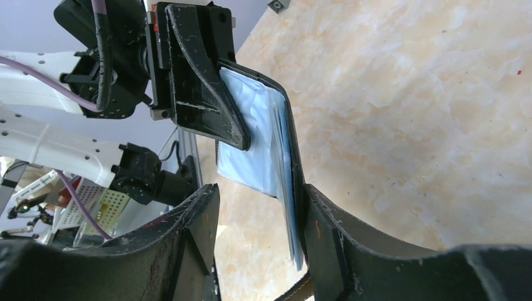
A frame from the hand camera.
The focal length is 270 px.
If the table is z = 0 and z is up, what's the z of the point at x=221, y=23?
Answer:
Its height is 6.6 in.
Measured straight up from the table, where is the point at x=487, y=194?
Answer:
Its height is 0.0 in.
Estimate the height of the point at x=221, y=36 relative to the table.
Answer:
It's 6.5 in up.
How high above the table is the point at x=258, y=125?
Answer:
Its height is 5.0 in.
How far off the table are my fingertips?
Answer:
The tips are 5.5 in up.
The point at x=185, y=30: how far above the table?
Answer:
Its height is 7.6 in.
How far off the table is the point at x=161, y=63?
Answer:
Its height is 7.7 in.
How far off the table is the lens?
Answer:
It's 8.9 in up.
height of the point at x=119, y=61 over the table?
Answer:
It's 8.7 in up.
